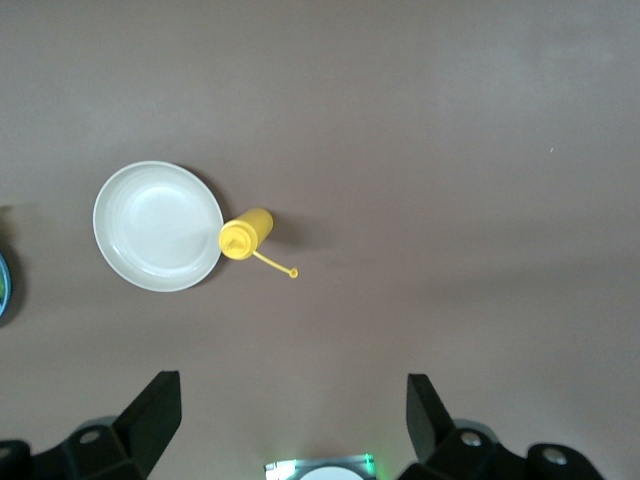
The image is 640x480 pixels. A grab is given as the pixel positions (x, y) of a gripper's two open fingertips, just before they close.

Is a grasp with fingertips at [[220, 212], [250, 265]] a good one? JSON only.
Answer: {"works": true}

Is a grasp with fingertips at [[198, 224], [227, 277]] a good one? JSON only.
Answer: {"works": false, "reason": "misses"}

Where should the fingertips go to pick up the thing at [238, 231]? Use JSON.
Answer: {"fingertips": [[223, 214], [271, 261]]}

